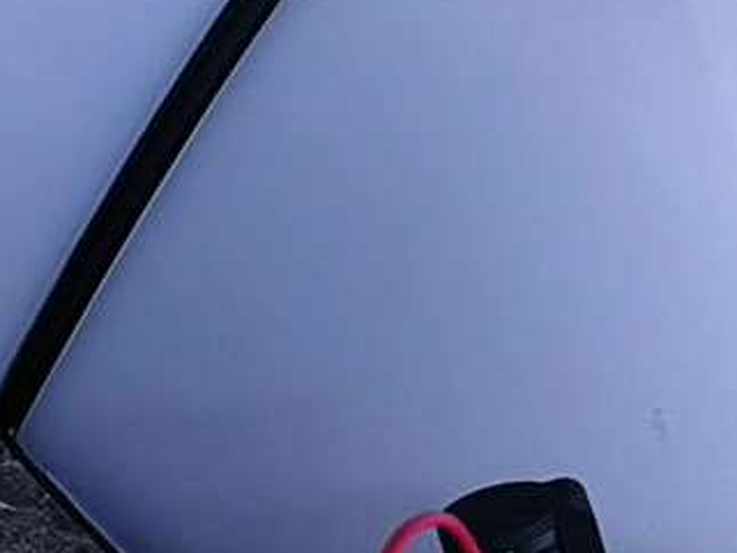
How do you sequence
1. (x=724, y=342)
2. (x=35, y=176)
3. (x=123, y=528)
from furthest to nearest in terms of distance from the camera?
(x=123, y=528) → (x=35, y=176) → (x=724, y=342)

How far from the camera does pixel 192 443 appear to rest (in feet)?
2.430

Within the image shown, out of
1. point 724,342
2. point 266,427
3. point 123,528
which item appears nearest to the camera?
point 724,342

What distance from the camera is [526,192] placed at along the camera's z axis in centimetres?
64.0

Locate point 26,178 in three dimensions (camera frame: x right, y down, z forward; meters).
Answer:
(-0.288, -0.085, 0.624)

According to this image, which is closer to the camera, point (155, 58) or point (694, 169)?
point (694, 169)

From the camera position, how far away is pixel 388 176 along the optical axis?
67.9 cm

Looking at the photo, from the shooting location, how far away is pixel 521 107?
2.105 ft

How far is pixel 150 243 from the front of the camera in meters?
0.757

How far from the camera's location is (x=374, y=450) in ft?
2.235

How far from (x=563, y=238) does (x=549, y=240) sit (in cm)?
1.2

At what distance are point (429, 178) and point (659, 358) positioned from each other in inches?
9.55

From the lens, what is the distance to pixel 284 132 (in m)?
0.711

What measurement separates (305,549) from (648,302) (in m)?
0.378

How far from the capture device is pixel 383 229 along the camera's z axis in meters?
0.681

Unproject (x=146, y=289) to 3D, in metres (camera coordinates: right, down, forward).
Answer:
(-0.219, 0.011, 0.758)

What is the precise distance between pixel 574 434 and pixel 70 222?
1.628ft

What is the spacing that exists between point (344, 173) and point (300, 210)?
0.052m

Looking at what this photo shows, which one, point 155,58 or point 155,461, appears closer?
point 155,58

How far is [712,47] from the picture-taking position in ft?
1.928

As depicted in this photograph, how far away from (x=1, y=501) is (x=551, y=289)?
1.673 feet

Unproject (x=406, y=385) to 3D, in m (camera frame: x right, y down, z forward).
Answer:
(0.033, 0.093, 0.673)

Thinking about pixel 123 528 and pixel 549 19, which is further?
pixel 123 528
